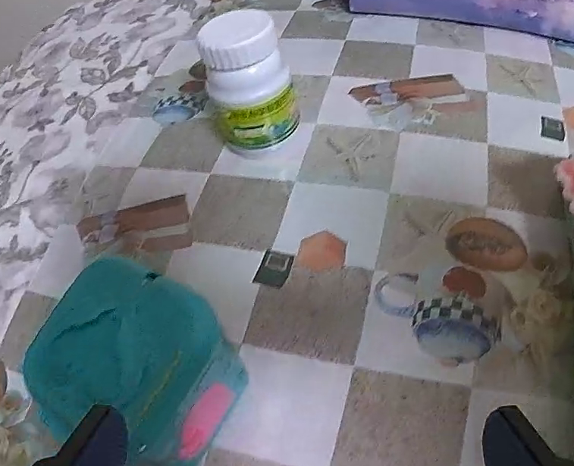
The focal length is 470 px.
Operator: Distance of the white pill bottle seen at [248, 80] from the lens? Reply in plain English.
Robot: Depth: 28.7 cm.
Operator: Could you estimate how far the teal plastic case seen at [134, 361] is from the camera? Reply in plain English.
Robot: About 17.3 cm.
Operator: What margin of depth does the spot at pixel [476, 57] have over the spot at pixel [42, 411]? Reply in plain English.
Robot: 20.9 cm farther.
